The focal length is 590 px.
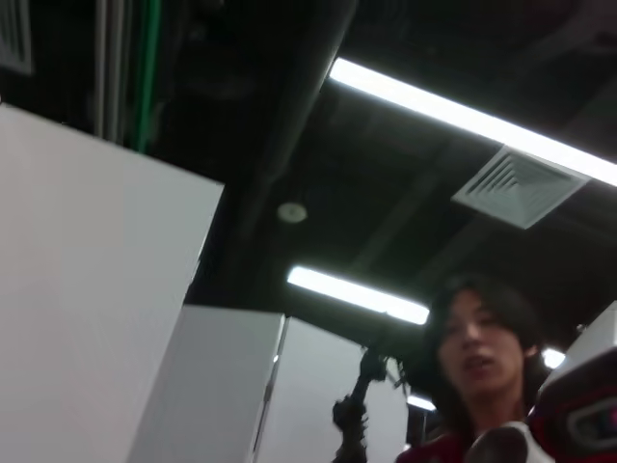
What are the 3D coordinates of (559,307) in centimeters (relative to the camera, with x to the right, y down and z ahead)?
(161.2, 45.8, 371.0)

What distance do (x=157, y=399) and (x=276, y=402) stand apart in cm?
28.4

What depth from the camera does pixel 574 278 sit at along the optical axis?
3406mm

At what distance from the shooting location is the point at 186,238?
0.964 meters

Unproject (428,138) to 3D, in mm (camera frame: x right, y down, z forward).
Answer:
(548, -415, 2552)

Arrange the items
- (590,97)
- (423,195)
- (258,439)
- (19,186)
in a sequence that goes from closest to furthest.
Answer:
(19,186)
(258,439)
(590,97)
(423,195)

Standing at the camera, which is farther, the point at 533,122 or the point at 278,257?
the point at 278,257

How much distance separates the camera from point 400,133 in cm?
254.9

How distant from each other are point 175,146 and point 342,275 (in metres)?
1.493

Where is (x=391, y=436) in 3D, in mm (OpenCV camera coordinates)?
(228, 514, 1499)

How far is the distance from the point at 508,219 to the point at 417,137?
0.755 metres

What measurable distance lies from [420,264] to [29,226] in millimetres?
2876

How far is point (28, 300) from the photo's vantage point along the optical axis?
829 mm

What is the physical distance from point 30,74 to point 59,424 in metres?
2.088

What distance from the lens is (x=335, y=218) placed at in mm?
3205

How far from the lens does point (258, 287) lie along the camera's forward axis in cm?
412.4

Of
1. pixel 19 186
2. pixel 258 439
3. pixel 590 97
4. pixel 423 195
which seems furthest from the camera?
pixel 423 195

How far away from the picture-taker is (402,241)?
3316 mm

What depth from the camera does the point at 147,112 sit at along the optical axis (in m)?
2.411

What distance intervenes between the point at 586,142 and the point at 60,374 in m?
2.284

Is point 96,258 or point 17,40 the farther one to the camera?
point 17,40

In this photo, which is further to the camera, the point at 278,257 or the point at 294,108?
the point at 278,257

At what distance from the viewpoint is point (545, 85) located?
2.193m
